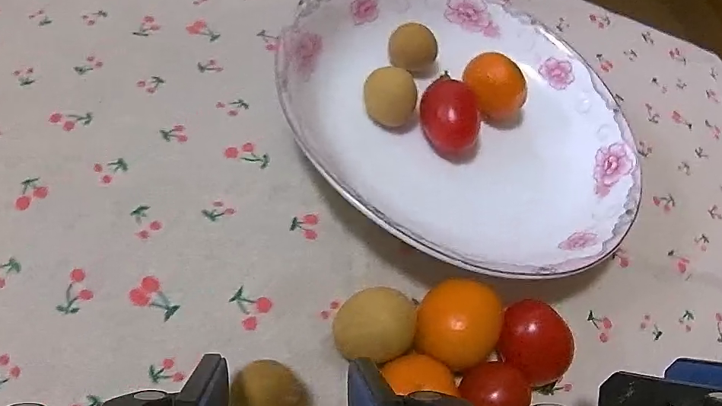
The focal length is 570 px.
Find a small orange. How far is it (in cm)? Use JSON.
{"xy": [460, 314], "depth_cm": 20.1}
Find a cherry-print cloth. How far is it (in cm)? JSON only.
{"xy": [67, 197], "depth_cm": 22.5}
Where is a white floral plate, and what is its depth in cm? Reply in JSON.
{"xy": [545, 201], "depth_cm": 26.3}
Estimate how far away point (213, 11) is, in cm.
30.3
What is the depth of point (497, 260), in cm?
23.0
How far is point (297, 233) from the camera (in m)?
0.237
